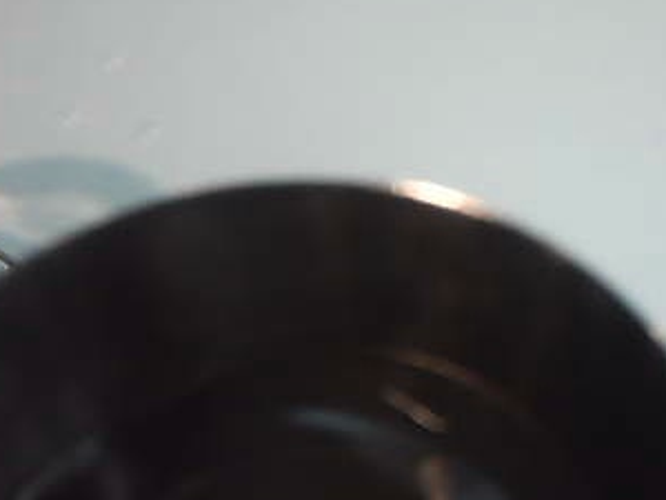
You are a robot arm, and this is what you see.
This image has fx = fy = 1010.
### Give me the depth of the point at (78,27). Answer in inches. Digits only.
11.2

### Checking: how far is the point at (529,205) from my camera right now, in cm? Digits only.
21.4

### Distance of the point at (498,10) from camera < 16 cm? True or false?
false

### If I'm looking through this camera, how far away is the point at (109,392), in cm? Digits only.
21.7

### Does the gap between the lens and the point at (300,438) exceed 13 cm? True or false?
true

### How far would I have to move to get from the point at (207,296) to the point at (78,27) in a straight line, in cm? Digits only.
10.4

